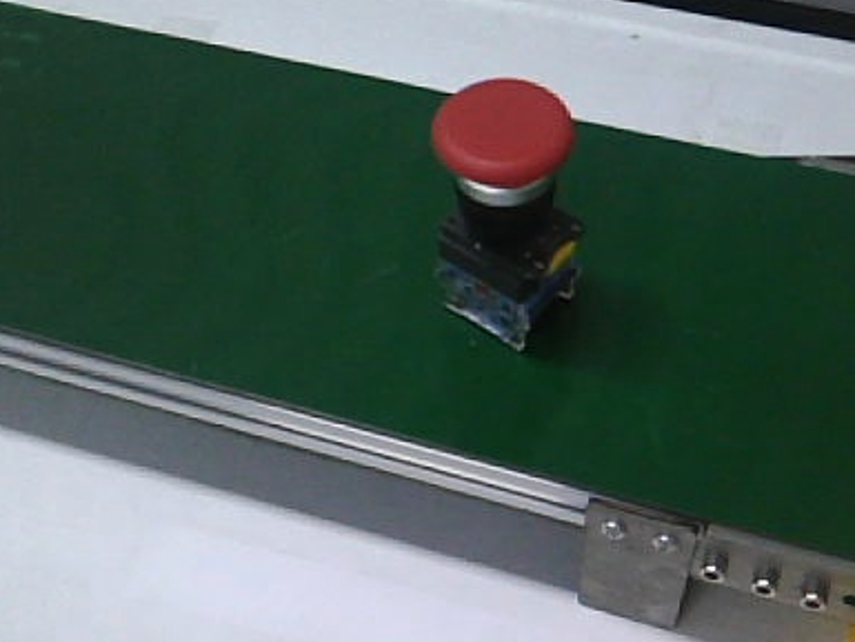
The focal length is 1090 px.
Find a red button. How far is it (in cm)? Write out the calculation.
Pixel: (505, 132)
Edges: (434, 133), (574, 133)
Span in the image = 574 - 434 = 140 px
Real span ≈ 3.8 cm
Depth = focal length × real span / span in the image = 1090 × 3.8 / 140 = 29.6 cm
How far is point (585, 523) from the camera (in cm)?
32.6
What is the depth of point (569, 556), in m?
0.384
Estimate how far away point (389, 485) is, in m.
0.401
